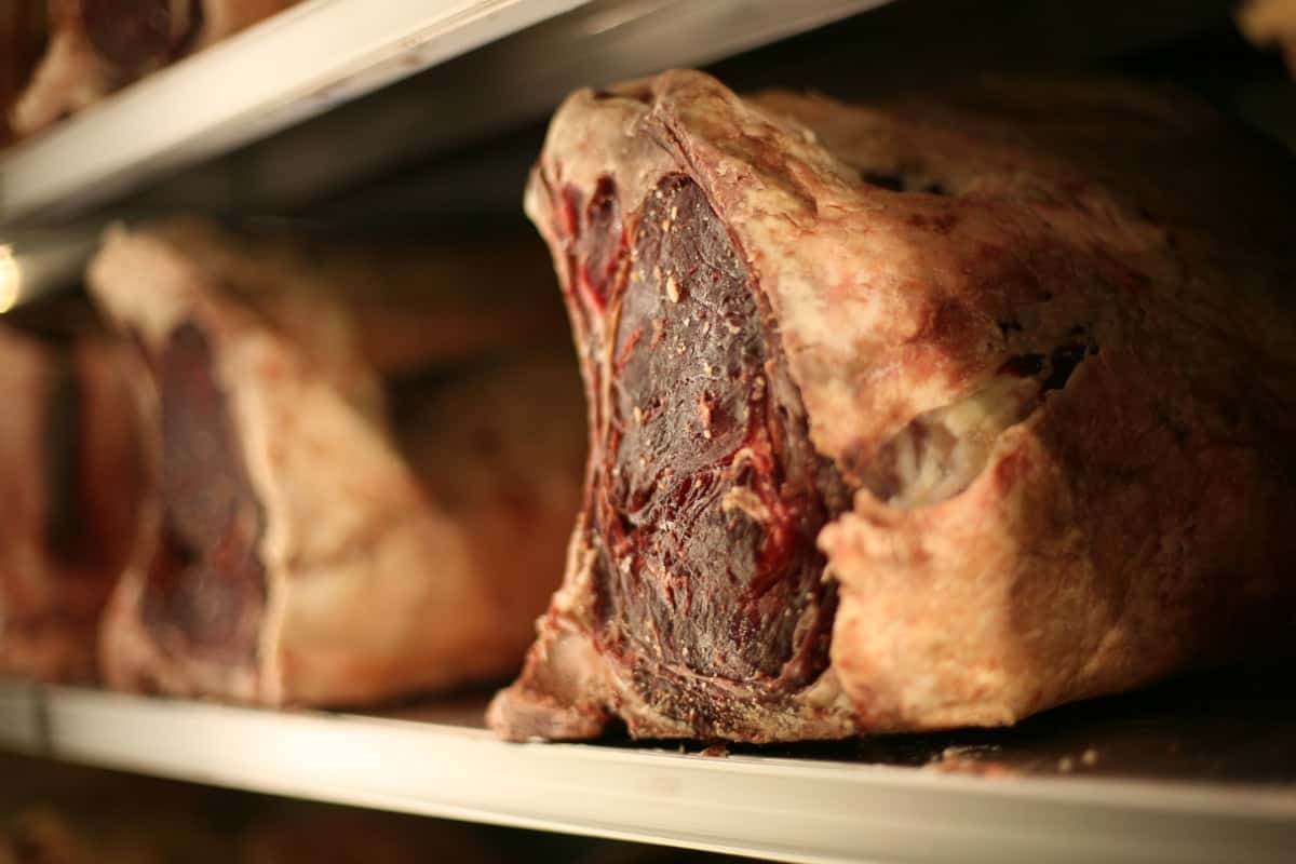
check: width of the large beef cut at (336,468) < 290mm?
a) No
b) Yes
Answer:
b)
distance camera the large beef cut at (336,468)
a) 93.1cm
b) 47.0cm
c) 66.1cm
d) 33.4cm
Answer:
a)
